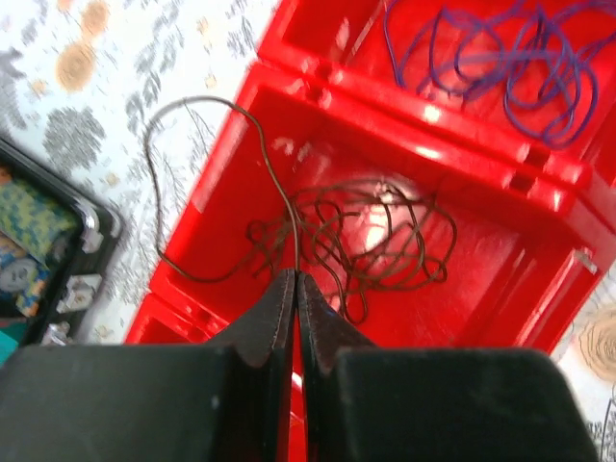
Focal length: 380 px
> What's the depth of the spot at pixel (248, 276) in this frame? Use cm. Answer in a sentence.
The spot at pixel (248, 276) appears at a camera distance of 22.8 cm.
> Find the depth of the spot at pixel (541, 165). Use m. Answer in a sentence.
The spot at pixel (541, 165) sits 0.133 m from the camera.
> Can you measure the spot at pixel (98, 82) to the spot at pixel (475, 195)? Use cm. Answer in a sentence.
As the crow flies, the spot at pixel (98, 82) to the spot at pixel (475, 195) is 28.7 cm.
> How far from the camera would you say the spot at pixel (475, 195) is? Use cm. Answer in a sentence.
The distance from the camera to the spot at pixel (475, 195) is 16.5 cm.
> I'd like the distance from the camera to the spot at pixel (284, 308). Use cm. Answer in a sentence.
In this image, the depth of the spot at pixel (284, 308) is roughly 10.2 cm.
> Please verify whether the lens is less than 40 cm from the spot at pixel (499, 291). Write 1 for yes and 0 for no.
1
